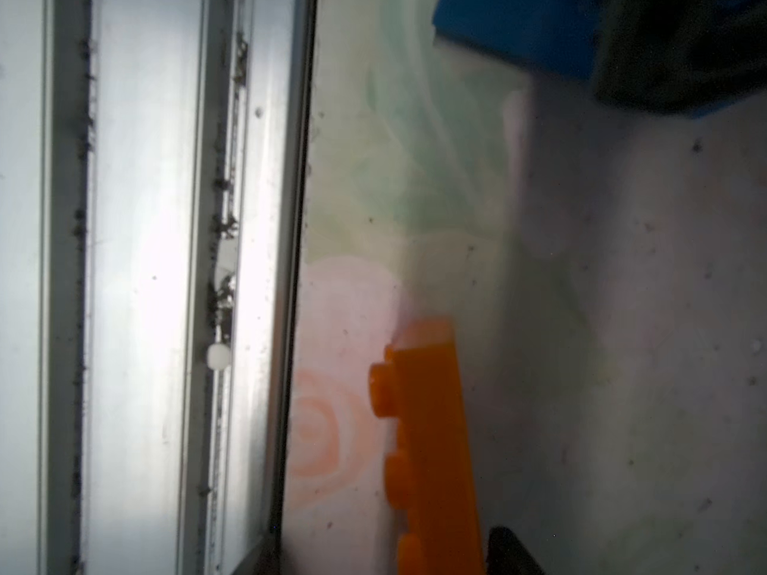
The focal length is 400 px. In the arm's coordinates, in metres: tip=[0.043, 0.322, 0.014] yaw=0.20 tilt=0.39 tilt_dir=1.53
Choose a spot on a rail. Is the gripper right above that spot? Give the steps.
Rail: pixel (144, 258)
Going straight down, the gripper lands at: (373, 540)
Gap right in the picture ≈ -0.049 m
Gap up in the picture ≈ 0.063 m
Picture right, in the arm's axes = (cos(yaw), sin(yaw)) = (cos(0.20), sin(0.20)) = (0.980, 0.199)
Picture up, in the arm's axes = (-sin(yaw), cos(yaw)) = (-0.199, 0.980)
Move = gap right × picture right + gap up × picture up = -0.049 × (0.980, 0.199) + 0.063 × (-0.199, 0.980) = (-0.061, 0.052) m
Goal = tip + move = (0.043, 0.322) + (-0.061, 0.052) = (-0.018, 0.374) m
Distance to move = √((-0.061)² + 0.052²) = 0.080 m
Lined up (within 0.02 m)? 0.080 ≥ 0.02, so no
